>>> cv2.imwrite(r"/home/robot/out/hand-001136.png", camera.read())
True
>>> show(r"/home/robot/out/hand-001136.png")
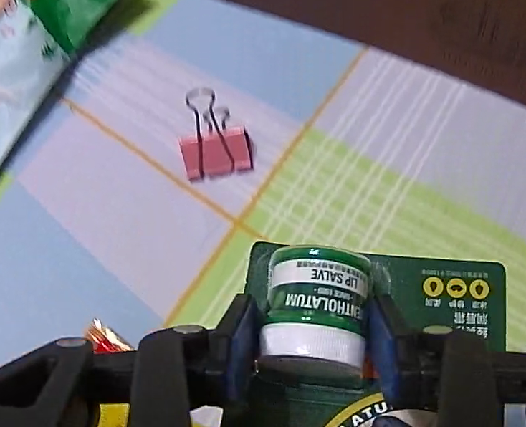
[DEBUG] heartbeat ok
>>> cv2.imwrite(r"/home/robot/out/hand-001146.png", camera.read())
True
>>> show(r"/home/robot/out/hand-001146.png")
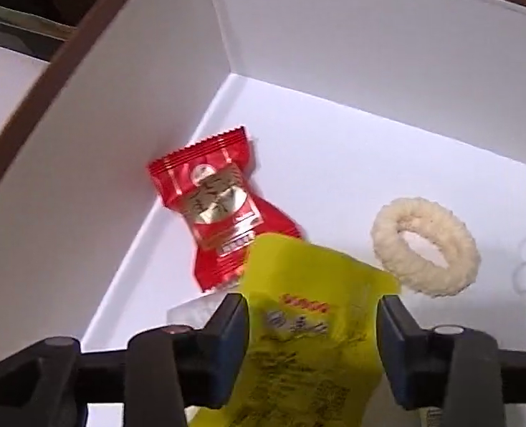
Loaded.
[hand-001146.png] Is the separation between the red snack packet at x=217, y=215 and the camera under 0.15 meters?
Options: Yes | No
No

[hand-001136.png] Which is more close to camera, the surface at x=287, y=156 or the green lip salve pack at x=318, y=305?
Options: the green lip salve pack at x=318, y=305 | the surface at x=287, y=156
the green lip salve pack at x=318, y=305

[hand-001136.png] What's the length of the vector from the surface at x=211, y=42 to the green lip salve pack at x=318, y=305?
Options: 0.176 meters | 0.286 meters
0.286 meters

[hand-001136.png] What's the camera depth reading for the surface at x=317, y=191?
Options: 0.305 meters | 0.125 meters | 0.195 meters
0.305 meters

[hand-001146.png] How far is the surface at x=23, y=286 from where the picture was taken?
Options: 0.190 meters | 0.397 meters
0.190 meters

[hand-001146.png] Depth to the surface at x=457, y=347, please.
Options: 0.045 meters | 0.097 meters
0.097 meters

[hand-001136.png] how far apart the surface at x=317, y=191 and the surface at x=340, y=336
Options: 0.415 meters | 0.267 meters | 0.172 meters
0.172 meters

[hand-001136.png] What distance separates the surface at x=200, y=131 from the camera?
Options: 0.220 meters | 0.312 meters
0.312 meters

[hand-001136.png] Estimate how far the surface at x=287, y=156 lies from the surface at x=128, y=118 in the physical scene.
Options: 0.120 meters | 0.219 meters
0.120 meters

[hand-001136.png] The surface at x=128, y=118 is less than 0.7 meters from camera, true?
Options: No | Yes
Yes

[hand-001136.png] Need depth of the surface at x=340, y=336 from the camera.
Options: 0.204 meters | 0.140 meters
0.140 meters

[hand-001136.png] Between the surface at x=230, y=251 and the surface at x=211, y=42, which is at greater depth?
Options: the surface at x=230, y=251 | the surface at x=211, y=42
the surface at x=211, y=42

